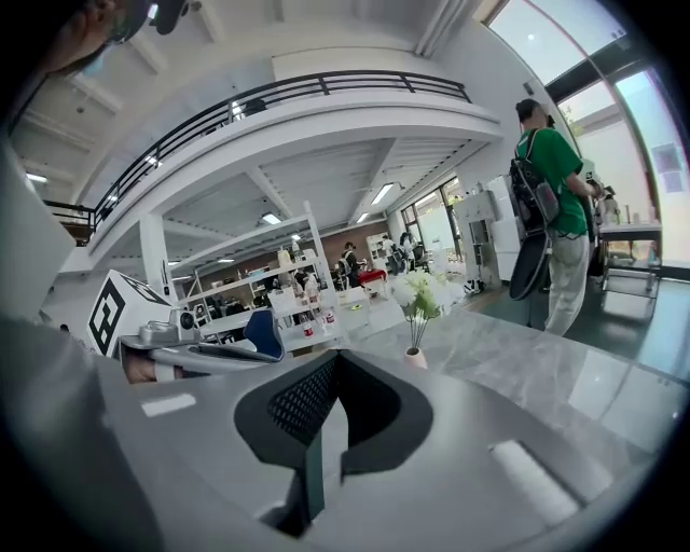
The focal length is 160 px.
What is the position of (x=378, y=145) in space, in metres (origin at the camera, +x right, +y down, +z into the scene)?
(0.580, -2.005, 2.186)

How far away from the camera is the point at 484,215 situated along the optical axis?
2.256m

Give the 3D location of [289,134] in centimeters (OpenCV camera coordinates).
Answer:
(-54.2, -140.4, 134.1)

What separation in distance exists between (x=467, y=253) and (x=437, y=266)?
1351mm

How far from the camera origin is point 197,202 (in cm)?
204.4

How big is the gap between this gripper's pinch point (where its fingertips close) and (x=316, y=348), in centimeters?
202.6

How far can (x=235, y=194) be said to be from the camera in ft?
7.714

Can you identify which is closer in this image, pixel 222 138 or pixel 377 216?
pixel 222 138

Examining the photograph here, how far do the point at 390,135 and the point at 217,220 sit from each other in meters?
3.579

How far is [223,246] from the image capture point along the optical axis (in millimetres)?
1467

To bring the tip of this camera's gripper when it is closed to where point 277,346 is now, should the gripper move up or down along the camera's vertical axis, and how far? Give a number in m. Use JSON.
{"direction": "down", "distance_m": 0.610}

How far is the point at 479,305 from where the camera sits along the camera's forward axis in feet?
6.573

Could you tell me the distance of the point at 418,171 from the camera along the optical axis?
346.7cm

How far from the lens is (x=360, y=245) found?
16.295 ft

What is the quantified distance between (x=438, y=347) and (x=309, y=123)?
2106 millimetres

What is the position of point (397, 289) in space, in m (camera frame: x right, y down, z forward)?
(0.109, 0.036, 0.315)

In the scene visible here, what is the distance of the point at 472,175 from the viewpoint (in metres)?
2.528

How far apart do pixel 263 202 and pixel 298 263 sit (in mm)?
2250

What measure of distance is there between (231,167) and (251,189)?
3.638 feet

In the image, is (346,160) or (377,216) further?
(377,216)

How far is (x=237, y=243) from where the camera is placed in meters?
1.526

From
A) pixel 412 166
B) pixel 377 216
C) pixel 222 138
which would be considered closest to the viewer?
pixel 222 138

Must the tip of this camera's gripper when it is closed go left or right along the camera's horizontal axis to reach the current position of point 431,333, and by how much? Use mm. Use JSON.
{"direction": "right", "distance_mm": 349}

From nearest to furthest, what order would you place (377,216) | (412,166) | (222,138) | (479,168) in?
(222,138) → (479,168) → (412,166) → (377,216)

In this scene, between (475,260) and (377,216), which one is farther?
(377,216)

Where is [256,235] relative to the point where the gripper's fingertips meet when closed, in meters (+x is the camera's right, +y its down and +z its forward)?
(-0.866, -0.414, 1.416)

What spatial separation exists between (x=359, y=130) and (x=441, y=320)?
1.931m
